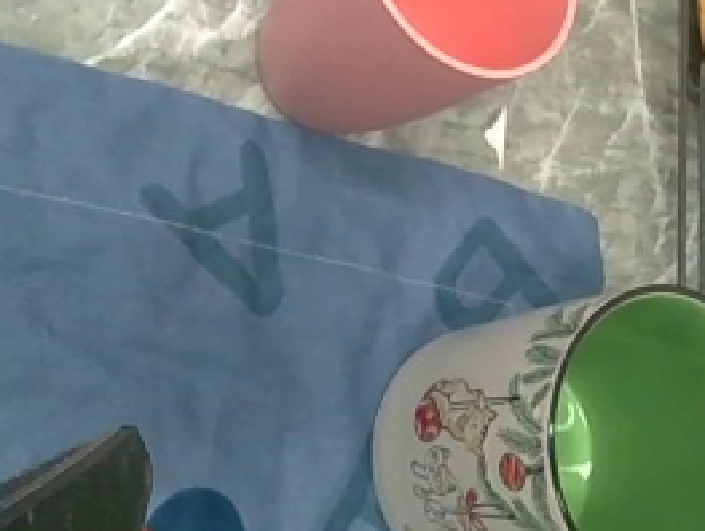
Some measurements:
pixel column 347, row 79 distance from viewpoint:
35 cm
pixel column 529, row 398 depth value:
30 cm
distance from camera to pixel column 703, row 476:
35 cm
pixel column 583, row 502 z-depth:
40 cm
pixel column 325, row 146 depth (from camera):
40 cm
pixel column 470, row 167/pixel column 320, row 41 closer to camera:
pixel column 320, row 41
3D distance between pixel column 529, row 398 and pixel column 470, row 167:
15 cm
